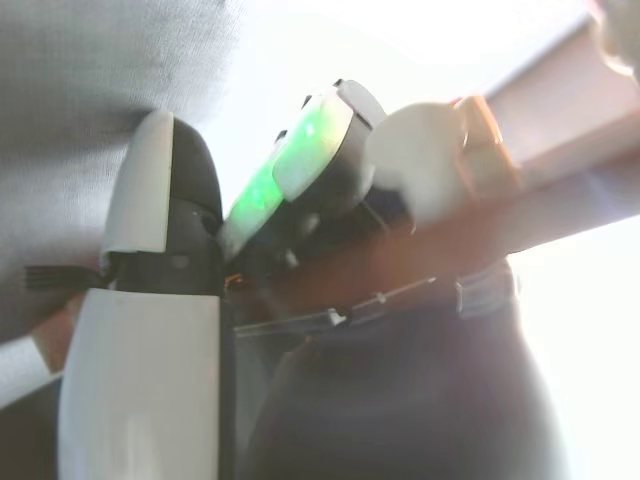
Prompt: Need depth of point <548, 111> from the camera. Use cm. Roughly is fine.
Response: approx. 32 cm

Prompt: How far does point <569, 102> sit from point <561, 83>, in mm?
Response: approx. 19 mm

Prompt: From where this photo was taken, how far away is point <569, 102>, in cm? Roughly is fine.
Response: approx. 31 cm

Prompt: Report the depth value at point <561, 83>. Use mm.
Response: approx. 303 mm

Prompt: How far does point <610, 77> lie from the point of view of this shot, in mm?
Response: approx. 280 mm

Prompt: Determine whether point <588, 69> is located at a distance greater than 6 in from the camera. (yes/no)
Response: yes

